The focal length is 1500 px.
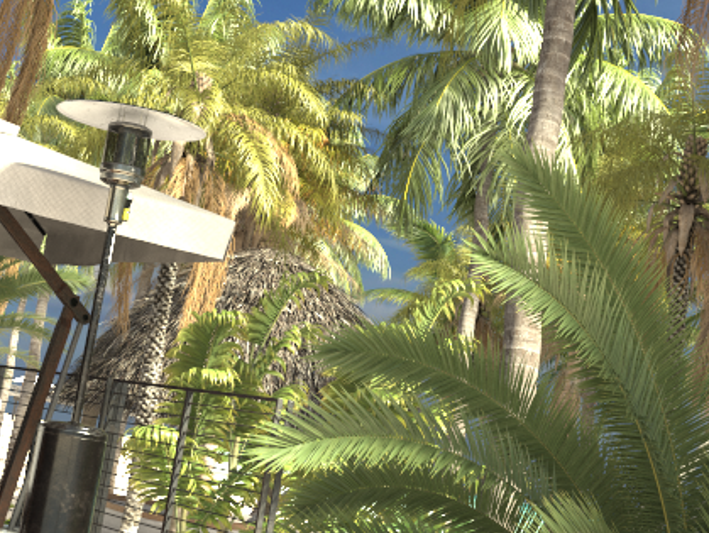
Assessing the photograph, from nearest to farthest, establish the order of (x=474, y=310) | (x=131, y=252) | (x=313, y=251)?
(x=131, y=252) → (x=474, y=310) → (x=313, y=251)

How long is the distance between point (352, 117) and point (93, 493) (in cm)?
2732

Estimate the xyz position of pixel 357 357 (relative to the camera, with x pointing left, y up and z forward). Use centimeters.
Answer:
(-2, -51, 837)

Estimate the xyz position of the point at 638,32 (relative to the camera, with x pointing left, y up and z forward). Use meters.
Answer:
(-6.13, 5.05, 32.45)

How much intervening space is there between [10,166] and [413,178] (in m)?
24.8

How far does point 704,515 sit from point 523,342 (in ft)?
25.2

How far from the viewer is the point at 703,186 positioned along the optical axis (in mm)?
23295

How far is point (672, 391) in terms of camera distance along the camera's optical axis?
7801mm

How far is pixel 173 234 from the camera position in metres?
7.53

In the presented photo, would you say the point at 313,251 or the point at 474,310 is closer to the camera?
the point at 474,310

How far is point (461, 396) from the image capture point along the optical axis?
320 inches

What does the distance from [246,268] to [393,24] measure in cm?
841

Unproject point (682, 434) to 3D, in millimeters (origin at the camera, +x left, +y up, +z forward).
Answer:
(-1678, -855, 7771)

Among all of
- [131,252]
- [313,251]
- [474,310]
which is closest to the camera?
[131,252]

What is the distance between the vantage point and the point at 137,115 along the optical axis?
6.97 meters

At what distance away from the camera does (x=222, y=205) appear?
24.1 m

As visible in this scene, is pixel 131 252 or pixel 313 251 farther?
pixel 313 251

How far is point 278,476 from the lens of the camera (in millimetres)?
6894

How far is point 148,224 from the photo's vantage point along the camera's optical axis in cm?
744

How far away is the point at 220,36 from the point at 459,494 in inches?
1381

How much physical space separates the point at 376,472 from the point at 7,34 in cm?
1368

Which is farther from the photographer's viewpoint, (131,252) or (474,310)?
(474,310)

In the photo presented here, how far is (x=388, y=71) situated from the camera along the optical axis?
32.8m
